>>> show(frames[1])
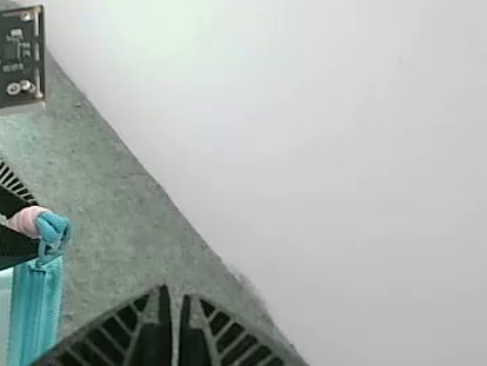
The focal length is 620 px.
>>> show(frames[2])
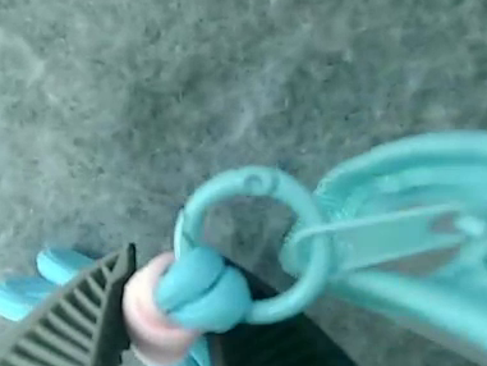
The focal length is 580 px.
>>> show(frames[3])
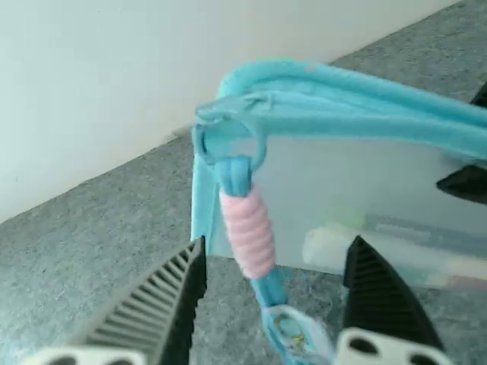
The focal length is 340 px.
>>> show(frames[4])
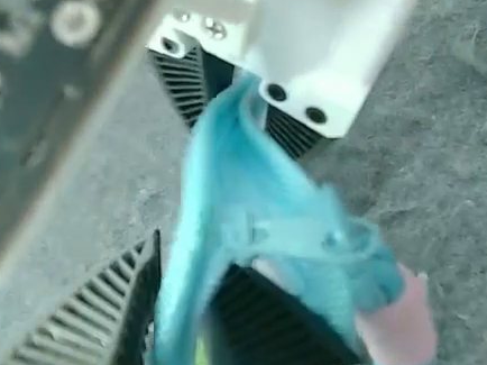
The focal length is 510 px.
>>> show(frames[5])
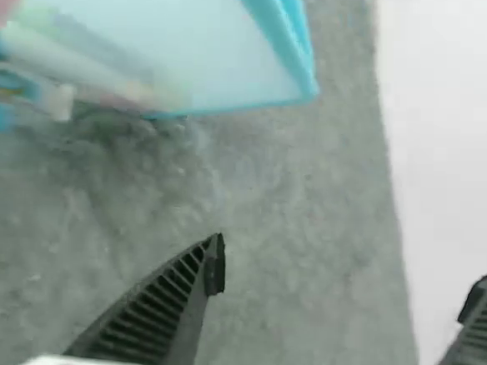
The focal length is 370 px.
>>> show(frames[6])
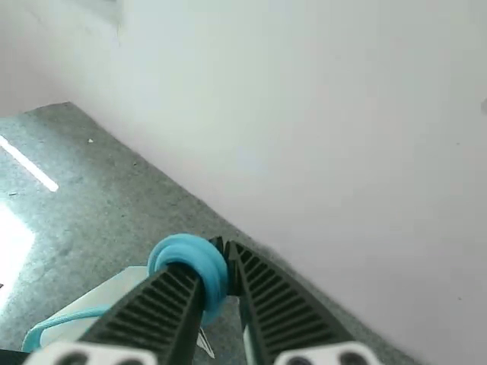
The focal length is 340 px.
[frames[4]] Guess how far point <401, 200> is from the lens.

Approximately 11.0 inches.

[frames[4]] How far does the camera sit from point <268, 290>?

Approximately 4.1 inches.

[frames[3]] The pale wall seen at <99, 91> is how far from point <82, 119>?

Approximately 1.7 inches.

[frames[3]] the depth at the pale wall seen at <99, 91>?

Approximately 16.5 inches.

